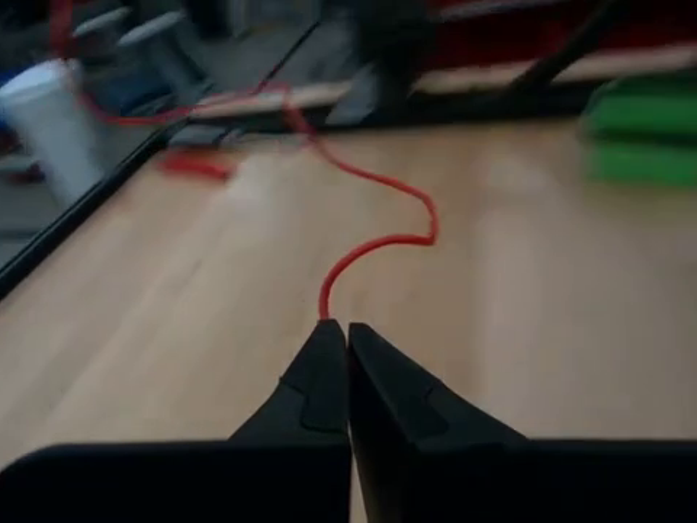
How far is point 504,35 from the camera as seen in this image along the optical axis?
1817mm

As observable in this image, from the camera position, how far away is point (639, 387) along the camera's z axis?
288 mm

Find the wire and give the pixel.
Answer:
[378,244]

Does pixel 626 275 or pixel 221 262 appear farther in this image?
pixel 221 262

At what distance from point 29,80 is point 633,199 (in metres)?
2.59

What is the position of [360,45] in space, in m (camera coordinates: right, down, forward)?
(0.013, -0.250, 0.549)

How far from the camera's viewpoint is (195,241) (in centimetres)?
48.7

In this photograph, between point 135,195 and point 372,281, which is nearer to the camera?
point 372,281

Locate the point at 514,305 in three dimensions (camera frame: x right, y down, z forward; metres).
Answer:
(0.119, 0.032, 0.352)

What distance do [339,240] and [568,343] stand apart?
0.695 feet

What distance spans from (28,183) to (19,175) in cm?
14.3

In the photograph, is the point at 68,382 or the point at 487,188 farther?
the point at 487,188

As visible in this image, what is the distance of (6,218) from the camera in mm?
2427

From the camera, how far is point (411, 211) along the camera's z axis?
0.47 metres

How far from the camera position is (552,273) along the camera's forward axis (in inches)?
14.59

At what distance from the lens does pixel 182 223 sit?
0.52 meters

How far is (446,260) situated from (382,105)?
29.0 centimetres

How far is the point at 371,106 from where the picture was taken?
24.33 inches
